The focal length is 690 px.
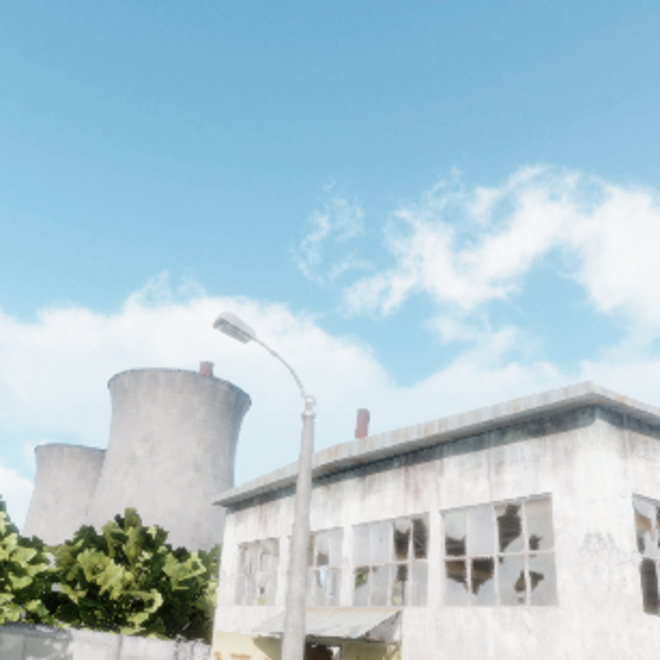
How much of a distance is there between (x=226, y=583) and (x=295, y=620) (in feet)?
56.2

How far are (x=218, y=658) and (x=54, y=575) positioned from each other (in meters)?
13.5

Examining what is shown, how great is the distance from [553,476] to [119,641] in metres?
22.5

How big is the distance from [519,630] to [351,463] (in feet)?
27.9

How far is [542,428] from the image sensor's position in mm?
18024

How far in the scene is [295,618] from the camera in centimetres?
1296

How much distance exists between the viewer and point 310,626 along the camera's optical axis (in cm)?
2097

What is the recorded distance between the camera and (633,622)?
15305mm

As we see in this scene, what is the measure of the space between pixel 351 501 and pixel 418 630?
5.21 metres

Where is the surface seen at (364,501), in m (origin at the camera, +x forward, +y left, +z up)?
(22.77, -0.96, -5.78)

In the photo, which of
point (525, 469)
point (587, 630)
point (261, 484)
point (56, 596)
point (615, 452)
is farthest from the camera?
point (56, 596)

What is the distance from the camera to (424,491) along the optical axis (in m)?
20.7

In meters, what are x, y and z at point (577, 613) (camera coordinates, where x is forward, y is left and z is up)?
(15.65, -5.18, -6.25)

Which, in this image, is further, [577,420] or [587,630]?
[577,420]

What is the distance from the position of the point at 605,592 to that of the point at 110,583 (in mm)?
21979

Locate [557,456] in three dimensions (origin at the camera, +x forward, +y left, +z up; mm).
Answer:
(17402, -5203, -3144)

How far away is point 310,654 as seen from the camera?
30.4m

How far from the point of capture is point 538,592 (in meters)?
36.1

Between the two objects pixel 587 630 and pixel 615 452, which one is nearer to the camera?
pixel 587 630

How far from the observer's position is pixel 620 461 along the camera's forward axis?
1692cm

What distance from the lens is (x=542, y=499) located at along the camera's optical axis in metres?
19.4

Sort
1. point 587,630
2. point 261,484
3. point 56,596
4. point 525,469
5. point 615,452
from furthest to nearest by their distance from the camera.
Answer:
point 56,596 > point 261,484 > point 525,469 > point 615,452 > point 587,630

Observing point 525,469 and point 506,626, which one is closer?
point 506,626
